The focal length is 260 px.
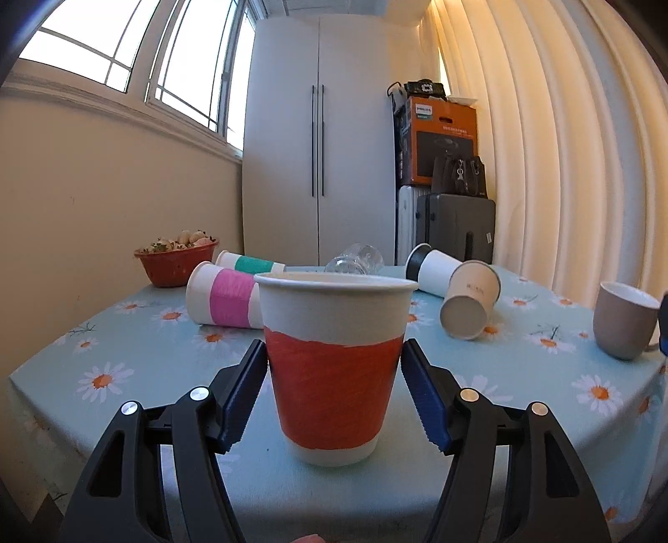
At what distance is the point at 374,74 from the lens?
1.347m

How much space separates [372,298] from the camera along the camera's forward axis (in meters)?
0.088

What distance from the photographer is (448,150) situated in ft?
4.048

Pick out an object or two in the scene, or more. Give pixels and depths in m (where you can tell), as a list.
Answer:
- daisy tablecloth (522, 376): 0.167 m
- red band (334, 368)

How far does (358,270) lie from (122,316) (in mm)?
351

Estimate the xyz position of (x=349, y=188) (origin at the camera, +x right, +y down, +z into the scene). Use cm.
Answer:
(9.1, -58.1, 157.3)

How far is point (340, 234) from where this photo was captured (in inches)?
65.02

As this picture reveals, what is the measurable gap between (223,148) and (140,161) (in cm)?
73.0

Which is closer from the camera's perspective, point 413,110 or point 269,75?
point 413,110

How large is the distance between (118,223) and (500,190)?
1.586 meters

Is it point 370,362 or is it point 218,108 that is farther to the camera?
point 218,108

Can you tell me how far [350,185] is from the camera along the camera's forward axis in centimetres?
156.8

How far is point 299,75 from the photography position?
4.414 feet

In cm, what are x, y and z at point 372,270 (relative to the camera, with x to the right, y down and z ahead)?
(5.0, -1.3, 34.7)

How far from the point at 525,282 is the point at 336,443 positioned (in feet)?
1.678

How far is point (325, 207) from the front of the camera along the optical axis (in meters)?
1.605

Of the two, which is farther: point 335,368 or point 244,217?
point 244,217

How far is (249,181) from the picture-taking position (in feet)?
5.075
